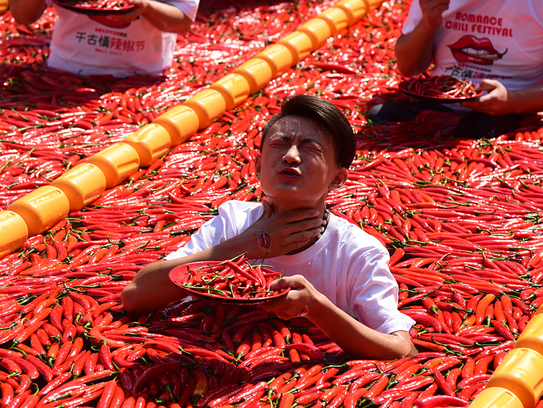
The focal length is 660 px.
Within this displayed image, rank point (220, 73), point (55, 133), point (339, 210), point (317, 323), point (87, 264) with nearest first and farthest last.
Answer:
point (317, 323) → point (87, 264) → point (339, 210) → point (55, 133) → point (220, 73)

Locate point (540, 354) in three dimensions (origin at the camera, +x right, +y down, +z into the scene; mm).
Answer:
(1189, 665, 2900)

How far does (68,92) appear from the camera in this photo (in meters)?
6.16

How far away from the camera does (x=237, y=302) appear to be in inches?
93.1

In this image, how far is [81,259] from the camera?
382 cm

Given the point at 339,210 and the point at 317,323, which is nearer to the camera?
the point at 317,323

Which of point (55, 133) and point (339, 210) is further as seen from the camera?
point (55, 133)

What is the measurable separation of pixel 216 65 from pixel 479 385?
16.6 ft

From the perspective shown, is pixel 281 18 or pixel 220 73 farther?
pixel 281 18

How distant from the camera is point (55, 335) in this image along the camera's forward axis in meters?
3.06

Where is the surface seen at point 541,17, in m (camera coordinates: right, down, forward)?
(2.26, -1.56, 5.49)

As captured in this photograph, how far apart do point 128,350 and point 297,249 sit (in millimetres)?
857

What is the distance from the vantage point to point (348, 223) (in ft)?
10.0

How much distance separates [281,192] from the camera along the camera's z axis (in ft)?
9.01

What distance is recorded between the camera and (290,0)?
925cm

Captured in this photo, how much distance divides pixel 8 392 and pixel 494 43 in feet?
15.8

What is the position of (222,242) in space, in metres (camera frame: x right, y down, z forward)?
(-0.21, 0.17, 2.93)

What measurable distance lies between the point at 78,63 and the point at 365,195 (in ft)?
11.2

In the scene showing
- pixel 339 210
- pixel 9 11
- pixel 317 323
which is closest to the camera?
pixel 317 323

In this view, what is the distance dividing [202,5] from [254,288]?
283 inches

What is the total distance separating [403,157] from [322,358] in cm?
275

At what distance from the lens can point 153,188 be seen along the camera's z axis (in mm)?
4789

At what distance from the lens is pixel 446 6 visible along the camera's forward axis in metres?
5.50
